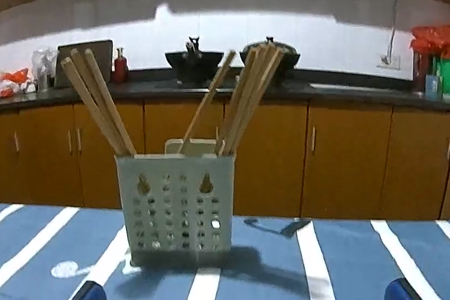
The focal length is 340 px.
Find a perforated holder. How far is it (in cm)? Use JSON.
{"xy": [176, 198], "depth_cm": 37.4}
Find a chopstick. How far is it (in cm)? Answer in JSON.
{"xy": [88, 52], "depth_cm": 27.5}
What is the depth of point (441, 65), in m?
1.727
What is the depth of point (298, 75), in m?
1.985
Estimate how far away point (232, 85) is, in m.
1.554
